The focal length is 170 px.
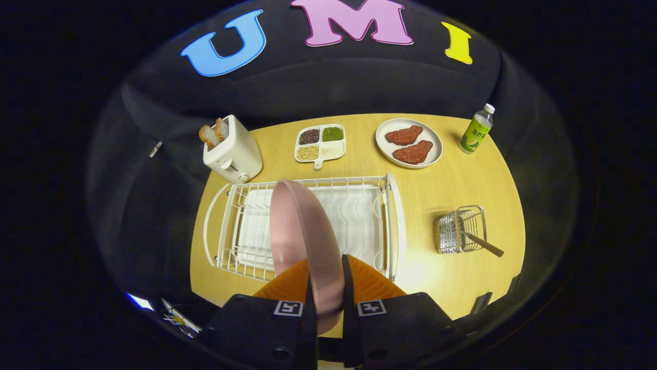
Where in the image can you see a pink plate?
(301, 231)

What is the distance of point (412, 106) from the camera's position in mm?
527

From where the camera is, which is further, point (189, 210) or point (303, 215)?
point (189, 210)

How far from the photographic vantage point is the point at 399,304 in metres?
0.061

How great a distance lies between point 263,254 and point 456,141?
691 millimetres

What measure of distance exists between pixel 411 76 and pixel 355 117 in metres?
0.287

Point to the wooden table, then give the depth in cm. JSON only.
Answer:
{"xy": [457, 180], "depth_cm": 37.2}

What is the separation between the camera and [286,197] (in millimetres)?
213

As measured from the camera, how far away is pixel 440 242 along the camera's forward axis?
0.296m

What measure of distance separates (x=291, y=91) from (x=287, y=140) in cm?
21.3

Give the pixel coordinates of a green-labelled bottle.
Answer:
[476, 130]

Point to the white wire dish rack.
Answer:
(359, 185)

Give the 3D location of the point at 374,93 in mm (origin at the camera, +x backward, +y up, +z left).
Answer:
(-494, 403, -150)

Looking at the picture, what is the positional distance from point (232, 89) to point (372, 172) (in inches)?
23.64

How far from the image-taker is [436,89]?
1.418 ft

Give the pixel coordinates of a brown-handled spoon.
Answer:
[485,245]

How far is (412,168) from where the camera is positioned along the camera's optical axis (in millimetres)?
404

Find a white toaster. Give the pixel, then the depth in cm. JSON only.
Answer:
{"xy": [233, 151], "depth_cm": 35.8}

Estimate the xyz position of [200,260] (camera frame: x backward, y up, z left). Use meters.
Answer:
(-0.376, -0.259, 0.433)

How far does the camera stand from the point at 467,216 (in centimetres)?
28.3

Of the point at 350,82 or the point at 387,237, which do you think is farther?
the point at 350,82

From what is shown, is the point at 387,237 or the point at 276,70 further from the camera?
the point at 276,70

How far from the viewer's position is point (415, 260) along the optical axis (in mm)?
306
